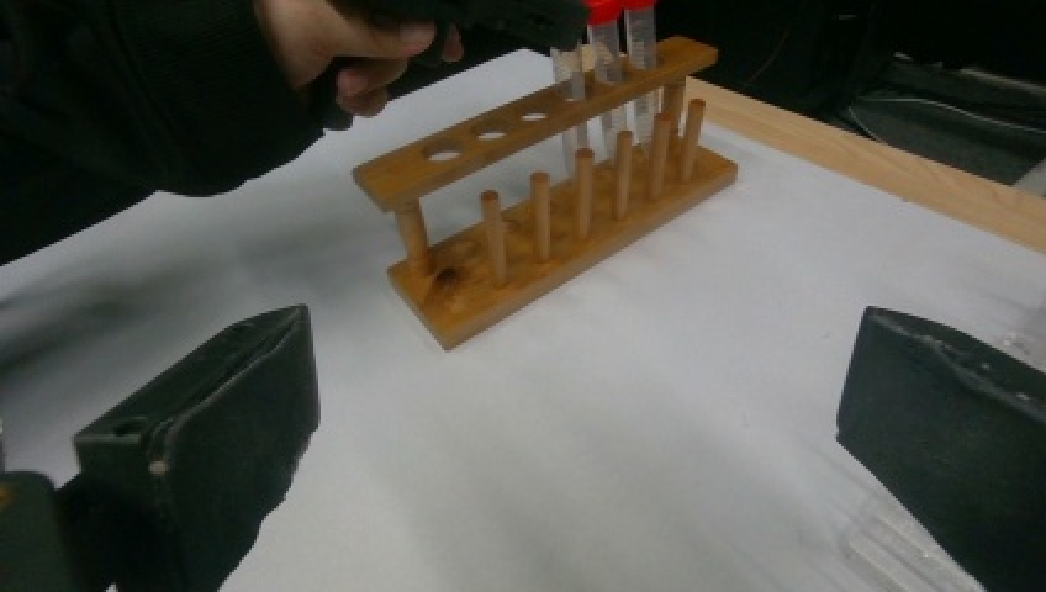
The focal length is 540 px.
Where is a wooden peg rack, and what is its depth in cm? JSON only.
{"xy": [469, 277], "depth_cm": 30.9}
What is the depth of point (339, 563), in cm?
21.6
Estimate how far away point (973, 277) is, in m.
0.299
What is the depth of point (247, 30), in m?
0.225
